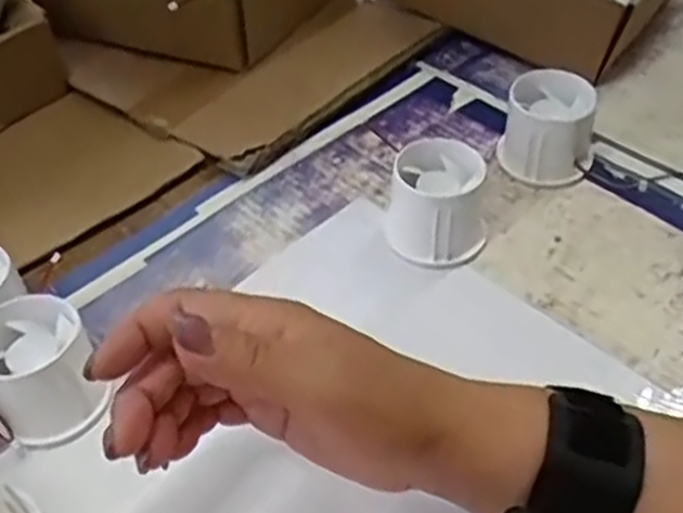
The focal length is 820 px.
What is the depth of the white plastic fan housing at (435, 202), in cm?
46.2
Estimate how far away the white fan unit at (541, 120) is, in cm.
50.6
